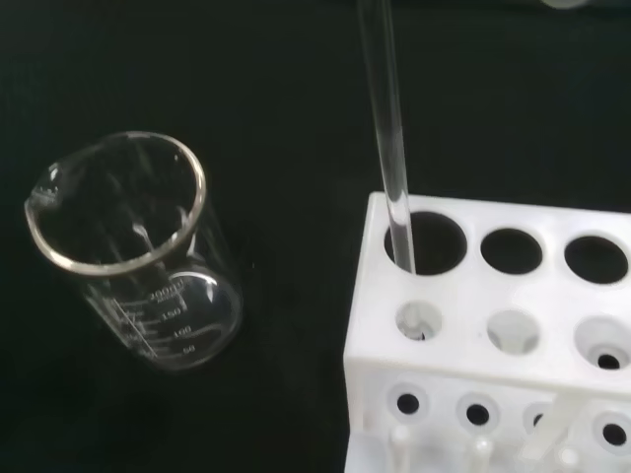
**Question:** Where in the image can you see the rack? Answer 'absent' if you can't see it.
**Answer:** (492, 297)

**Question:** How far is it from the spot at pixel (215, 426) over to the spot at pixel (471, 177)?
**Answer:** Roughly 195 mm.

